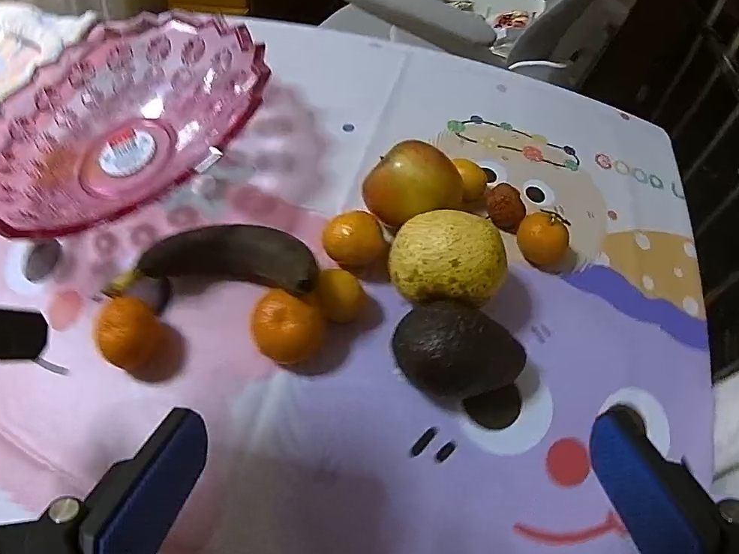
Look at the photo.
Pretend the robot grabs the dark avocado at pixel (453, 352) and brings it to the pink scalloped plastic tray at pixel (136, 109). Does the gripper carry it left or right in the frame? left
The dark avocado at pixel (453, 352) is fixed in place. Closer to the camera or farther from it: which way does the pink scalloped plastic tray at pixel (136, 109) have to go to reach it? closer
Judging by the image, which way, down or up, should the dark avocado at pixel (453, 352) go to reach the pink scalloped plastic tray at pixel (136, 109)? up
